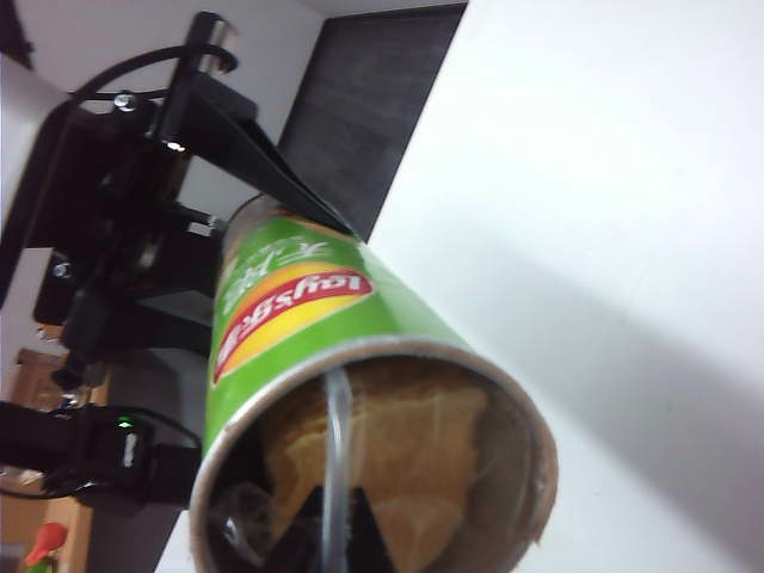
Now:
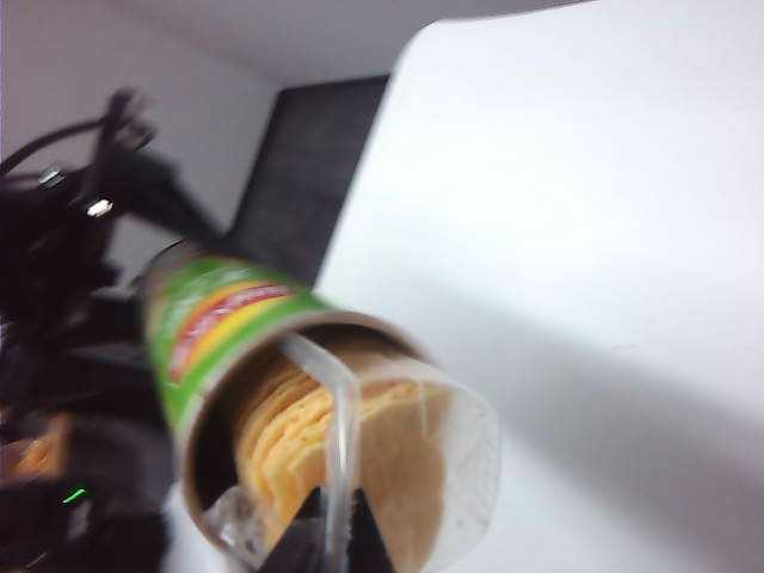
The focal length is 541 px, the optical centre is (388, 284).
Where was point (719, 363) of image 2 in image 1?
out of view
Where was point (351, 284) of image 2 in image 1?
[408, 238]
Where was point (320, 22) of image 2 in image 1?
out of view
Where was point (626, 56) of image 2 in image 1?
out of view
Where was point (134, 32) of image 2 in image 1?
out of view
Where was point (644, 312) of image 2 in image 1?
out of view
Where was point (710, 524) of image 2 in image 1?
out of view
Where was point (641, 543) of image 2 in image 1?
out of view
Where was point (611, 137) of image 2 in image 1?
out of view
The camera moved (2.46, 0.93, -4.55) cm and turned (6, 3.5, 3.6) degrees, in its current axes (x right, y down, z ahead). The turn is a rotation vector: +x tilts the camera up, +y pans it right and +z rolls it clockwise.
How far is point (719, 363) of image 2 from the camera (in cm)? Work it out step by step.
Match in image 1: out of view, so can't triangulate
Depth by eye ≈ 24.8 cm
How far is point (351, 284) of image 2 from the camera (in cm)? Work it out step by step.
Match in image 1: (408, 238)
Lens distortion: small
Corrected for the turn = (408, 238) rotated by (-6, -3.5, -3.6) degrees = (374, 295)
Parallax in x = 374 − 351 = 23 px
Pixels from centre = 374 − 388 = -14 px
Depth = (focal length × move right − pixels from centre × move ahead) / parallax = (541 × 2.46 − (-14) × (-4.55)) / 23 = (1330.86 − 63.7) / 23 = 1267.16 / 23 = 55.1 cm
